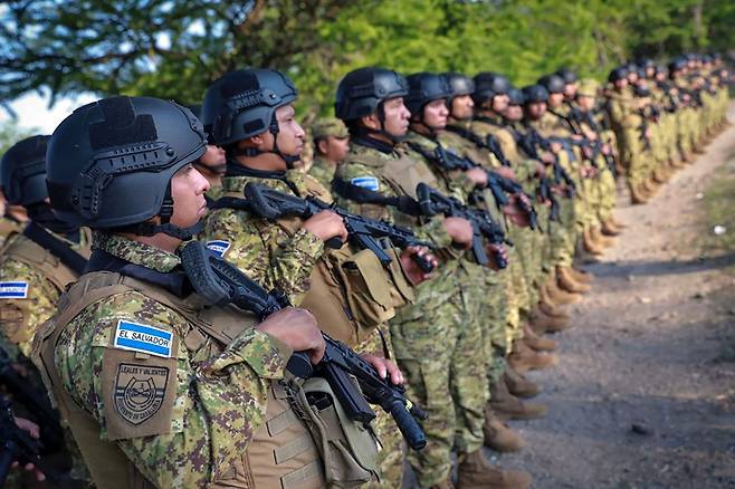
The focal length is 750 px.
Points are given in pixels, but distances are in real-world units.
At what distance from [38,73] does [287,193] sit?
4614 mm

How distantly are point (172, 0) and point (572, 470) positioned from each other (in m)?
5.12

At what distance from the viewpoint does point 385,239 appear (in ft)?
11.2

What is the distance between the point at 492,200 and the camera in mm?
5520

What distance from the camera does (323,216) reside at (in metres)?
2.86

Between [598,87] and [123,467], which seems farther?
[598,87]

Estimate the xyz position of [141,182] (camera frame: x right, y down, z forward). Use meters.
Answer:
(-0.58, -0.16, 1.92)

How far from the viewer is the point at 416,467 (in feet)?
13.3

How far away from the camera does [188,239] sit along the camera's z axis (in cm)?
213

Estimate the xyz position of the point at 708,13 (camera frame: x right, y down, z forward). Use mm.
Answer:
(14302, -9667, 31422)

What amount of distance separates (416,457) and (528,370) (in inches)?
102

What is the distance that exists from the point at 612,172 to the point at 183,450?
1023 centimetres

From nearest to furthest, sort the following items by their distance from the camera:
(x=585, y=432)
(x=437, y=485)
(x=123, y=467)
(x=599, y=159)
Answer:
(x=123, y=467), (x=437, y=485), (x=585, y=432), (x=599, y=159)

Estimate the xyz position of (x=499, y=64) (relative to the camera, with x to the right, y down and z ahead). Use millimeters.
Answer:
(2171, -2959, 12297)

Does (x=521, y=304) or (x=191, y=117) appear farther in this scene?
(x=521, y=304)

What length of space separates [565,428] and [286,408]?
3.53 metres

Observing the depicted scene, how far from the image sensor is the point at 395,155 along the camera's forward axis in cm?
421

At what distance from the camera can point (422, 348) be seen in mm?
4027

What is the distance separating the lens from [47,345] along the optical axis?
1.83 meters

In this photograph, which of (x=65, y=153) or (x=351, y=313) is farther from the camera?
(x=351, y=313)

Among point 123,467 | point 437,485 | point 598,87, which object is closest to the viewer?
point 123,467

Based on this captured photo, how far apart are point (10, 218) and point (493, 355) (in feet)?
11.1

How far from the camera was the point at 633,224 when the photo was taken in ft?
37.3
